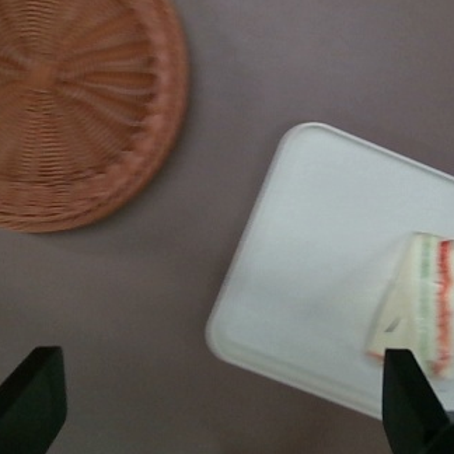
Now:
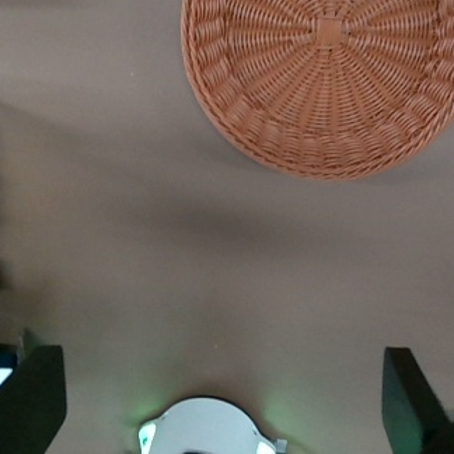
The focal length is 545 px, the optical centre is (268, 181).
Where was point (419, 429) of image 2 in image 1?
on the gripper
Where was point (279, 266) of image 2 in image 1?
out of view
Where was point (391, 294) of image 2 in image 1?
hidden
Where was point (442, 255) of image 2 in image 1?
[121, 347]
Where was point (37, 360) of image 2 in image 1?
on the gripper
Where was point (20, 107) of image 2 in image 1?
out of view
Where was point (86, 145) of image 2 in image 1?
out of view
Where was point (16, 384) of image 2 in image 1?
on the gripper
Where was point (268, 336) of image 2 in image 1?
out of view
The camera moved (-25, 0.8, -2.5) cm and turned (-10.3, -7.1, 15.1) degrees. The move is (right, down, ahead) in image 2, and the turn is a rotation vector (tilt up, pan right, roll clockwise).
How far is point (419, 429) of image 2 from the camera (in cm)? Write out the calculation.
Match in image 1: it moves with the camera, so can't triangulate
Depth ≈ 11.3 cm
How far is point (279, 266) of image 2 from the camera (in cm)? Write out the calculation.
Match in image 1: out of view, so can't triangulate
Depth ≈ 66.1 cm
